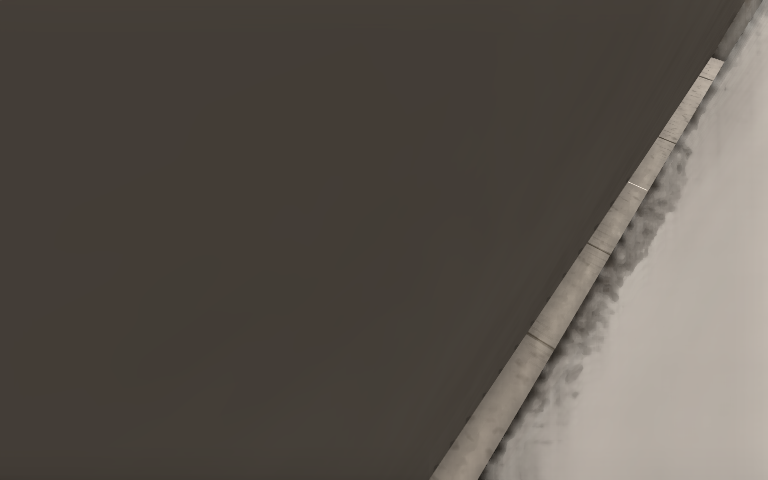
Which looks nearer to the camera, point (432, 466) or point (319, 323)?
point (319, 323)

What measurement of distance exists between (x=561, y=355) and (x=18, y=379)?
2.780 feet

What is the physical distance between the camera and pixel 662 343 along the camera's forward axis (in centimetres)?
15.9

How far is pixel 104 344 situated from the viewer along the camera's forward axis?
95 mm

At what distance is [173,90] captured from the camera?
8.0 centimetres

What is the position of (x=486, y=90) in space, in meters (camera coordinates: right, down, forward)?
(0.042, -0.061, 0.195)

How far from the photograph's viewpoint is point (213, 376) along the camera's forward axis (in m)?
0.134

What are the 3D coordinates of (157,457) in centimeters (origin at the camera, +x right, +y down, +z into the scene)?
(-6.2, 6.0, 13.2)

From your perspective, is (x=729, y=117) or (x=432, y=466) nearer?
(x=729, y=117)

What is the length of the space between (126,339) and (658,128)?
240.8cm

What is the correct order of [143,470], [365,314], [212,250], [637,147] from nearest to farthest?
[212,250] → [143,470] → [365,314] → [637,147]

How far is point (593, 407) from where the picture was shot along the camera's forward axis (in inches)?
8.42

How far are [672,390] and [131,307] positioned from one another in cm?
12.7

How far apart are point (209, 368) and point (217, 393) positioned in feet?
0.047

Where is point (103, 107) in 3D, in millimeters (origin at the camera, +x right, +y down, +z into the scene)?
(-42, -20, 72)

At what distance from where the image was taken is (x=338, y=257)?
16.1 centimetres

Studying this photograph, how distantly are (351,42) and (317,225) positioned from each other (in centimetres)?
5.2

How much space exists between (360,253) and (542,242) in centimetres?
51.2

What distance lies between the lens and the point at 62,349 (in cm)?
8.8

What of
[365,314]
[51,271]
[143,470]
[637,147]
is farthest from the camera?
[637,147]

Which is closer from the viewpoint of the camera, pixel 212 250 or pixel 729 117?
pixel 212 250

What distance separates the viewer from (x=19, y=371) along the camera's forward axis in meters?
0.082

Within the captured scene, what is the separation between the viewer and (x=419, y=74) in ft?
0.472
